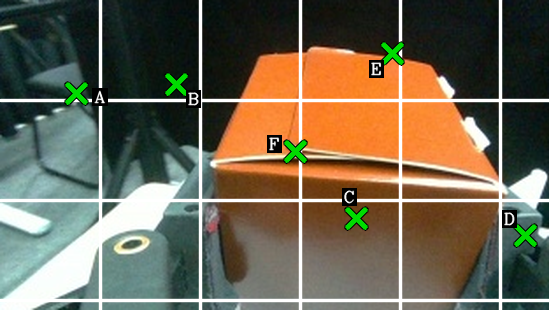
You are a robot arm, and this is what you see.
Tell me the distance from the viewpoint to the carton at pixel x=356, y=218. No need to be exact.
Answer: About 75 mm.
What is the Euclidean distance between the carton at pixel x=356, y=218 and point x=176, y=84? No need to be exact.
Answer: About 1434 mm.
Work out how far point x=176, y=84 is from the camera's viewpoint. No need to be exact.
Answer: About 1433 mm.
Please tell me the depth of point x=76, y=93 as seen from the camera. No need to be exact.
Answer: About 1510 mm.
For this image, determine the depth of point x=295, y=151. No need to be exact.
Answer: About 75 mm.
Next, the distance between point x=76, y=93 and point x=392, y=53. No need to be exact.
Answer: About 1180 mm.
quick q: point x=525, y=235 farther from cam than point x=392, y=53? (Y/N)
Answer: N.
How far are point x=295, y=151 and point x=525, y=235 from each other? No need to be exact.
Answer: About 50 mm.
